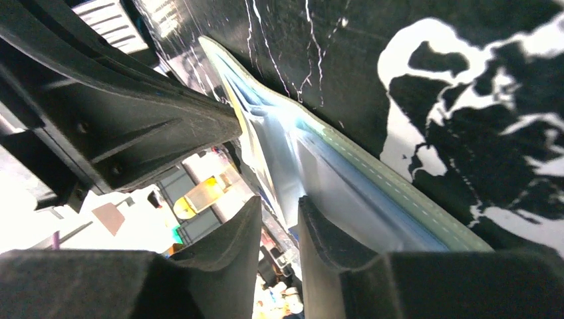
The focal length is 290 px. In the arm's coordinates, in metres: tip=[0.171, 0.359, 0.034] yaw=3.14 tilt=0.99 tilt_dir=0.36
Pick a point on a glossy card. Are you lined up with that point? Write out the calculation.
Glossy card: at (267, 156)
Going straight down, the gripper lands at: (283, 196)
Error right in the picture ≈ -0.016 m
Error up in the picture ≈ 0.017 m
Picture right, in the arm's axes = (cos(yaw), sin(yaw)) = (cos(3.14), sin(3.14)) = (-1.000, 0.002)
Picture up, in the arm's axes = (-sin(yaw), cos(yaw)) = (-0.002, -1.000)
Move = error right × picture right + error up × picture up = -0.016 × (-1.000, 0.002) + 0.017 × (-0.002, -1.000) = (0.016, -0.017) m
Target = tip + move = (0.171, 0.359) + (0.016, -0.017) = (0.187, 0.342) m
Distance to move = √(0.016² + (-0.017)²) = 0.023 m
Lined up (within 0.02 m)? 0.023 ≥ 0.02, so no
